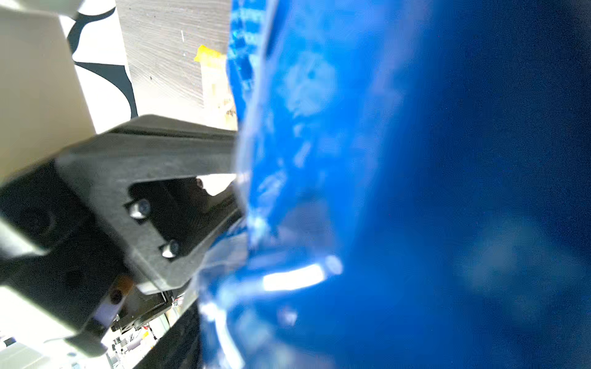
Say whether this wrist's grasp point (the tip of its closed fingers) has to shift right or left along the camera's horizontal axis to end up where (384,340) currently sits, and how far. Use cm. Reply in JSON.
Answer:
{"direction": "right", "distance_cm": 3.3}

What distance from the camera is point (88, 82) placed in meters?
0.429

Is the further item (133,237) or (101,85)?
(101,85)

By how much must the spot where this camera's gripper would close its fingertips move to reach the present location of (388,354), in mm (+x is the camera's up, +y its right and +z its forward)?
(3, 33, -32)

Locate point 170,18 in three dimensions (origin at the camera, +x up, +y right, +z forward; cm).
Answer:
(18.7, -13.3, 24.7)

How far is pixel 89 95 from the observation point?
0.438 m

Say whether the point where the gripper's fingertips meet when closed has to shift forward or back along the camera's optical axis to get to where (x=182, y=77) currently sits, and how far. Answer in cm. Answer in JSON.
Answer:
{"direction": "forward", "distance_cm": 17.7}

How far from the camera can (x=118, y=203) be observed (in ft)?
0.252

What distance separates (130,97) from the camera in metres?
0.487

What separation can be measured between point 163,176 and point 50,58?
0.213 feet

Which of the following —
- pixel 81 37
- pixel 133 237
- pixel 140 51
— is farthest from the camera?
pixel 81 37

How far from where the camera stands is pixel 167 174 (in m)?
0.079

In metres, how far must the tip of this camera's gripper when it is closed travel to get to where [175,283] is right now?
0.049

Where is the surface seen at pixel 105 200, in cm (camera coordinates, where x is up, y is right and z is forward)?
(-0.5, -6.4, 7.4)

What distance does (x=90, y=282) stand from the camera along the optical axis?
0.258ft

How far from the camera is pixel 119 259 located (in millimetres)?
91

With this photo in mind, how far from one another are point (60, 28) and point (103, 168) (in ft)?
0.207

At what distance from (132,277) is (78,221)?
1.44 inches

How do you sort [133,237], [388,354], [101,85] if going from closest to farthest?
1. [388,354]
2. [133,237]
3. [101,85]

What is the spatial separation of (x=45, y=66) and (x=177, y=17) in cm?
21.0

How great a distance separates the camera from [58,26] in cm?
8.3

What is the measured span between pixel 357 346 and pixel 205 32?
0.262 m

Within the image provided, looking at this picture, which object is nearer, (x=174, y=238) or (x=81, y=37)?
(x=174, y=238)

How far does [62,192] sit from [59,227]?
1.1 cm

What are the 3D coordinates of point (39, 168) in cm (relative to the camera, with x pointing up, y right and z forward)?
(0.5, -7.6, 6.4)

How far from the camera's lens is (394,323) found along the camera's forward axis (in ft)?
0.184

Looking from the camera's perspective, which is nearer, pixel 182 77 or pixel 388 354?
pixel 388 354
